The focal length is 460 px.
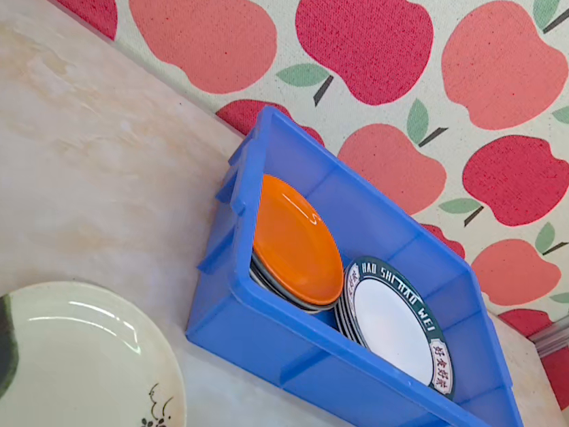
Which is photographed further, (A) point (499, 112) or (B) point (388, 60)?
(A) point (499, 112)

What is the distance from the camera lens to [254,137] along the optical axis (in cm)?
45.2

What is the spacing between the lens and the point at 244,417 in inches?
14.69

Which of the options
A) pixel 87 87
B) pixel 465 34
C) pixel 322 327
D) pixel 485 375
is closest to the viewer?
pixel 322 327

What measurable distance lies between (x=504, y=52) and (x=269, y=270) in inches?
16.81

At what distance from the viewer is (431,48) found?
0.591 m

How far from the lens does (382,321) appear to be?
0.542 meters

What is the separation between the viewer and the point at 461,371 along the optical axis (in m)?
0.542

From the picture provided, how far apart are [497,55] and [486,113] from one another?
0.262ft

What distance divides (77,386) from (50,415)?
0.023 meters

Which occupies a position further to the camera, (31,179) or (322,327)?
(31,179)

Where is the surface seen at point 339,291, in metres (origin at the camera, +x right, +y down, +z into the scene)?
(0.059, 0.078, 0.485)

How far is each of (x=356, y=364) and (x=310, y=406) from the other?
9.7 centimetres

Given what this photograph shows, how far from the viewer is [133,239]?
401 millimetres

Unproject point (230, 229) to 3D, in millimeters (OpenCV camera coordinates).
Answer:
(-44, 12, 370)

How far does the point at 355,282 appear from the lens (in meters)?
0.534

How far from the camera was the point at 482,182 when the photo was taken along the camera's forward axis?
722 millimetres
